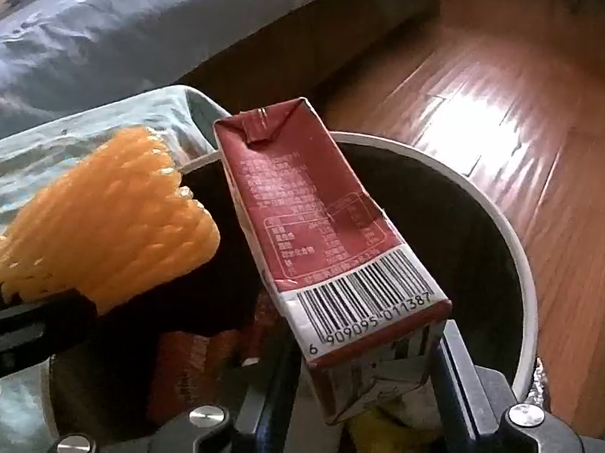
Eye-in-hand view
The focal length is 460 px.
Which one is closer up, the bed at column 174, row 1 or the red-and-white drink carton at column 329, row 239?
Pretty sure it's the red-and-white drink carton.

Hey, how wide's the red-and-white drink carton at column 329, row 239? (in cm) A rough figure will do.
Approximately 3 cm.

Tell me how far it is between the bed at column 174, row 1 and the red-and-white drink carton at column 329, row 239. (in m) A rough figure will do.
Looks like 0.82 m.

